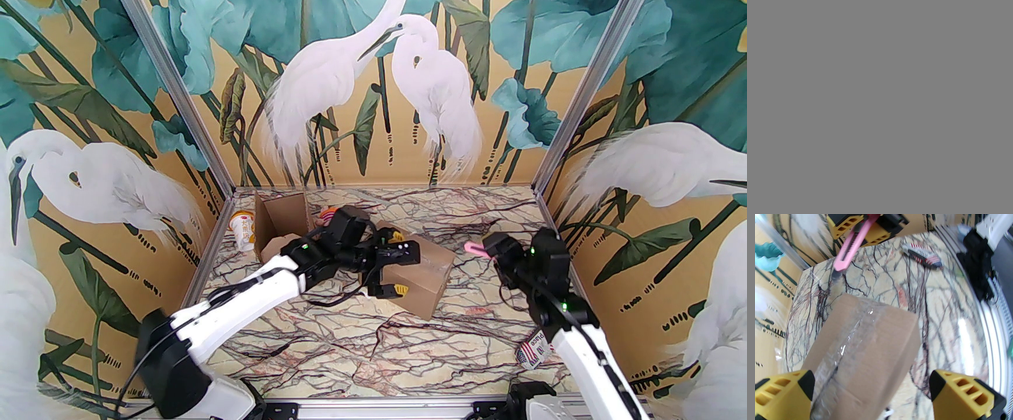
Question: Describe the move, relative to the hand, that would put the fingertips at the pink utility knife near (846, 252).
Answer: Left: 2.6 centimetres; up: 8.0 centimetres; forward: 14.2 centimetres.

Question: The express box near (868, 338) is how far from the camera?
Answer: 17.1 centimetres.

